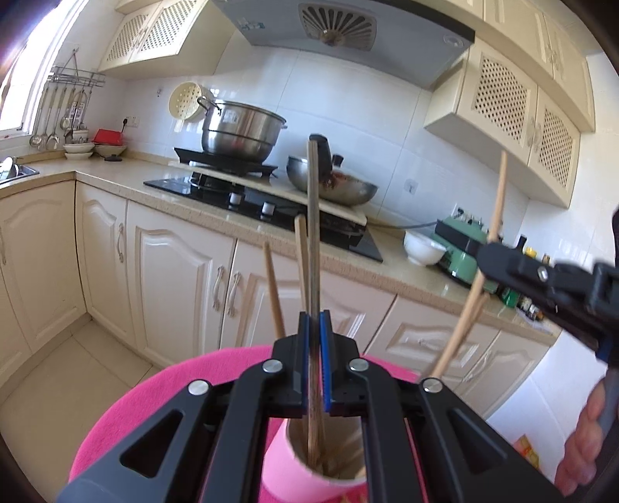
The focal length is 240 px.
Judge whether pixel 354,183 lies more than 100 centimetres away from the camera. No.
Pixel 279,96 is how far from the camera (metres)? 0.888 metres.
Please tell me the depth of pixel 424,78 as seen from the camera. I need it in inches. 27.2 inches.
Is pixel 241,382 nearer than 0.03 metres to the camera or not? No.
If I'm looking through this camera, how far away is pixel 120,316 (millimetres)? 723 millimetres.
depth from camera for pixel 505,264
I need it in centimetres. 8.5 centimetres.
